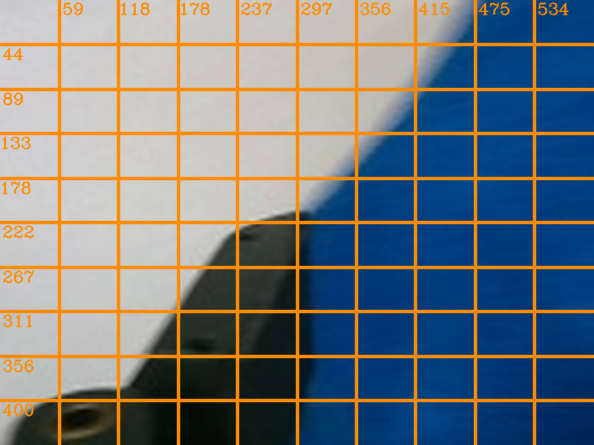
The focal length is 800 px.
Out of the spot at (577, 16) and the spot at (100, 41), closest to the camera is the spot at (577, 16).
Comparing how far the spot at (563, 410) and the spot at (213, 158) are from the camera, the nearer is the spot at (563, 410).
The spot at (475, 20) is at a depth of 0.194 metres.
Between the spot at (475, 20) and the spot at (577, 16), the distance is 0.025 metres.
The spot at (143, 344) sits 0.180 metres from the camera.
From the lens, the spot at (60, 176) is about 0.212 metres away.
